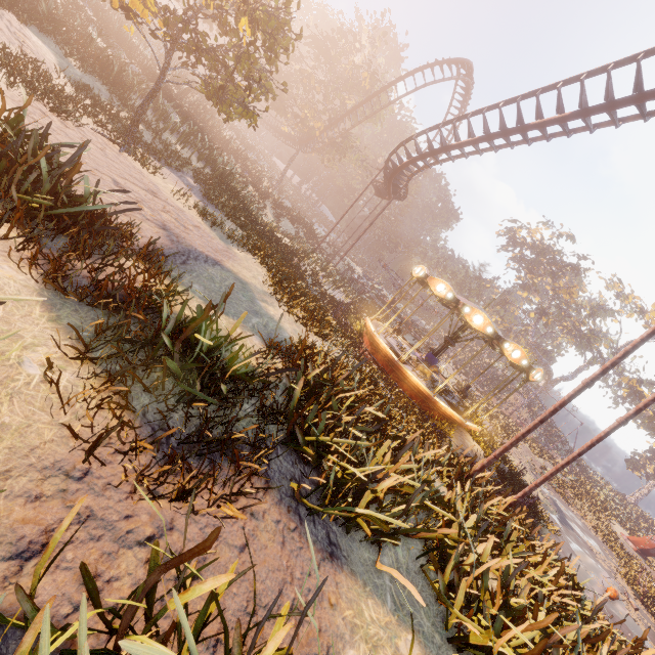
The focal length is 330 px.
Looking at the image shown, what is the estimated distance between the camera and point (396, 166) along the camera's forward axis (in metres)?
23.2

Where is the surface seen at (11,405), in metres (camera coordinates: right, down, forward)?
(-2.51, 0.62, 2.60)

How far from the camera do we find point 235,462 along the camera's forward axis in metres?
3.54

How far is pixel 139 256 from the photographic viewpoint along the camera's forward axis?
5789mm

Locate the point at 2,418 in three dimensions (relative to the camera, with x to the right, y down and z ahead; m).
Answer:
(-2.47, 0.69, 2.49)

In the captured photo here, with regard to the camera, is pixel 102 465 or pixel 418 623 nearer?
pixel 102 465

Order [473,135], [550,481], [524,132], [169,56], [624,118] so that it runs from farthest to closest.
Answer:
1. [550,481]
2. [473,135]
3. [524,132]
4. [624,118]
5. [169,56]

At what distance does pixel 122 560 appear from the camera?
2336 mm

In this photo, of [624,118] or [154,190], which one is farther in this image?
[624,118]

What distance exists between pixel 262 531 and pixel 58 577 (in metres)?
1.69

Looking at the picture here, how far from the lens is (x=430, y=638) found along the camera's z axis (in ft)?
12.3

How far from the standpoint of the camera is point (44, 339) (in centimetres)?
325

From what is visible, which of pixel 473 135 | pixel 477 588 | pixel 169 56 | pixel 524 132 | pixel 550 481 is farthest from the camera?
pixel 550 481

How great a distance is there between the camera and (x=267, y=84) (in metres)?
10.4

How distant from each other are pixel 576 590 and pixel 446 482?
319cm

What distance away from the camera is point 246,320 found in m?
6.84

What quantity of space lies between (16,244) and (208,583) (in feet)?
14.6

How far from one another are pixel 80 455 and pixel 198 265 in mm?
5308

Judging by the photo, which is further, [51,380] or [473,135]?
[473,135]

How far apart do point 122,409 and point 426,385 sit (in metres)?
13.7

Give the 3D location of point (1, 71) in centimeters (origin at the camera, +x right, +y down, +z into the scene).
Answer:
(-737, -580, 741)

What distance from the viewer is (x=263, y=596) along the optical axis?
9.27ft

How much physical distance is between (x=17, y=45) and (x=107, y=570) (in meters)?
13.5
